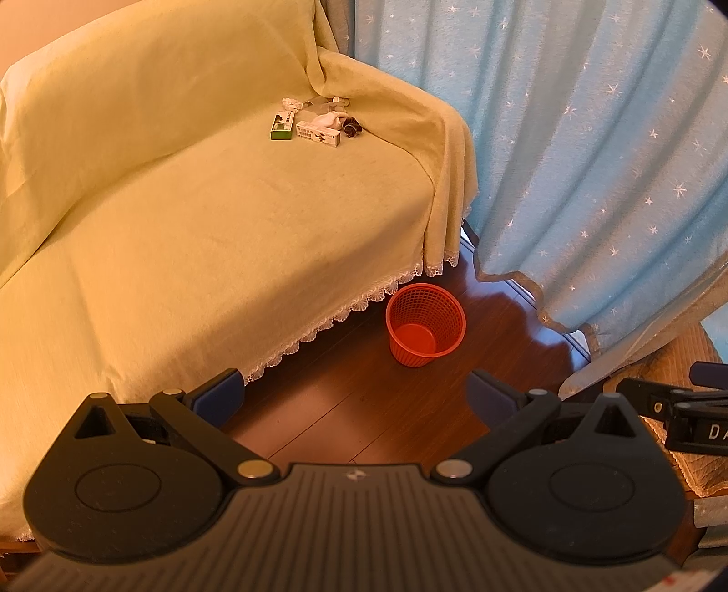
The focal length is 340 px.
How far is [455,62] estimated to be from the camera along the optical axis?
26.30 inches

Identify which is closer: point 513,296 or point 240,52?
point 240,52

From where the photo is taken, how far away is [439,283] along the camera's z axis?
109.4 centimetres

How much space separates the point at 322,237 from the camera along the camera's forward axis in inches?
26.00

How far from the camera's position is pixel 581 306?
2.759ft

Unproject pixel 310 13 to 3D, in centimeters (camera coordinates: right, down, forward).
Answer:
(-14.0, -80.3, 69.7)

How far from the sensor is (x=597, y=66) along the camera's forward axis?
404 mm

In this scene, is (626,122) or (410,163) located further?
(410,163)

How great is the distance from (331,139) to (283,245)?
333mm

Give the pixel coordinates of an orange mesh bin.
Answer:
[426, 324]

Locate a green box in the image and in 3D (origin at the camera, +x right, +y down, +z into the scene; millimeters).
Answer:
(281,127), at (-202, -441, 776)

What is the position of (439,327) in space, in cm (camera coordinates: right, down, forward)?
(22.2, 7.8, 93.6)

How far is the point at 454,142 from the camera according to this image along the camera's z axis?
70.0 cm

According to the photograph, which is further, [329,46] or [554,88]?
[329,46]

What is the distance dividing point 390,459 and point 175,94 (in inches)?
42.55

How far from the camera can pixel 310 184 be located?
0.717m

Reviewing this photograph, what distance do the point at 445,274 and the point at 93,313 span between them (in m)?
1.012

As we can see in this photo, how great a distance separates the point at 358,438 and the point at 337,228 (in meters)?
0.544

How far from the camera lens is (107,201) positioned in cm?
64.9

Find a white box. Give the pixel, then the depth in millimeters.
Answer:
(319,135), 779 millimeters

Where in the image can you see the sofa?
(191, 219)

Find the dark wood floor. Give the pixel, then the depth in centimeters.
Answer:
[364, 410], 89.1 centimeters
